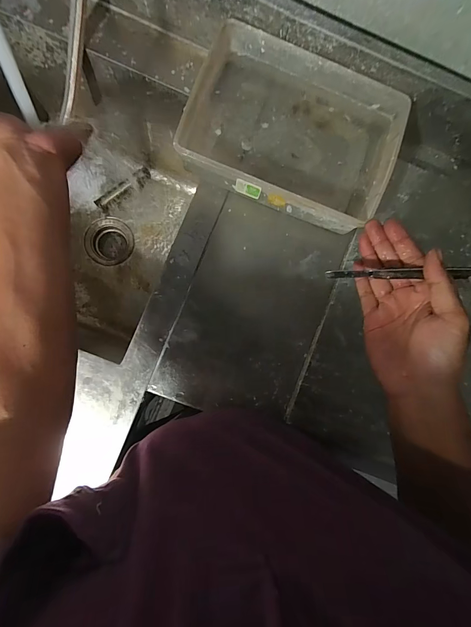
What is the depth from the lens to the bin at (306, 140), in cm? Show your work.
Opposite edges: (192, 86), (392, 174)
Physical size across the view ≈ 30.4 cm
Apparent size = √((392 - 192)² + (174 - 86)²) = 219 px
Focal length ≈ 310 px
Depth = focal length · physical size / apparent size = 310 · 30.4 / 219 = 43.0 cm
